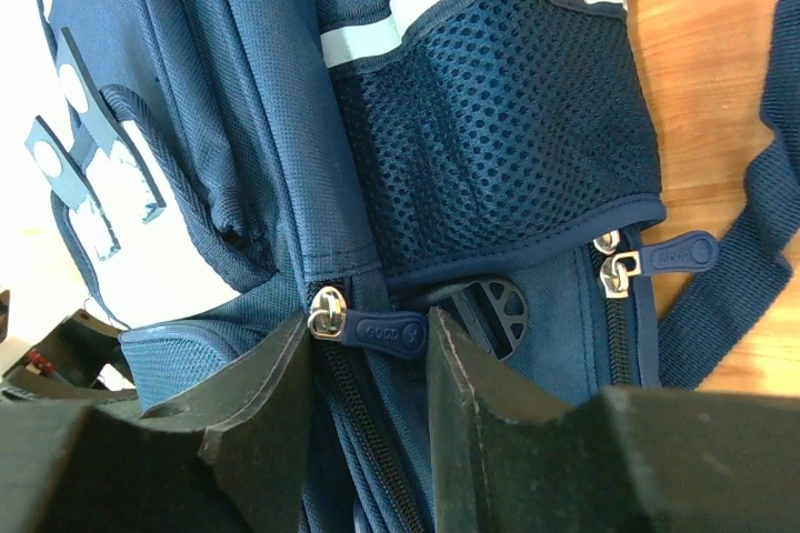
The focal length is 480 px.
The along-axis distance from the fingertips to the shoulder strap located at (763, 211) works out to 31 millimetres.
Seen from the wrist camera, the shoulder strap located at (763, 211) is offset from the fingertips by 136 millimetres right.
